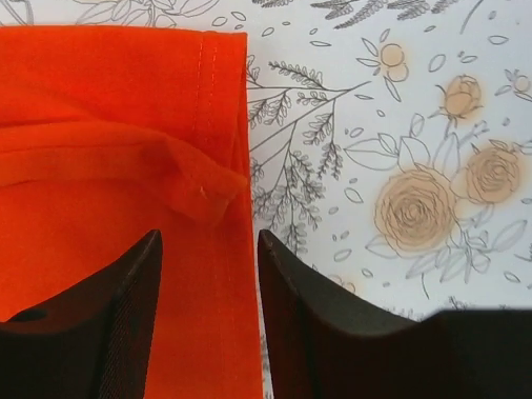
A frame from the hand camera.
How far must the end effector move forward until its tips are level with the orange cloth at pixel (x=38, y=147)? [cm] 3 centimetres forward.
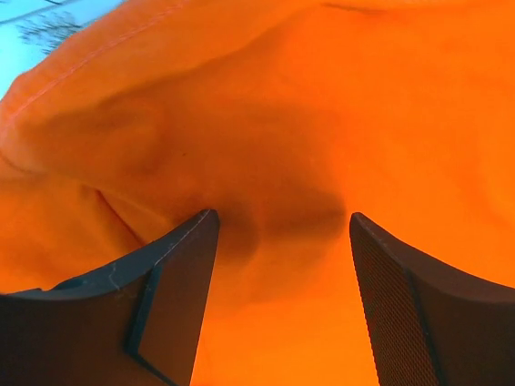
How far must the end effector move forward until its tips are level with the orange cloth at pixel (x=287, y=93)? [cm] 3 centimetres forward.
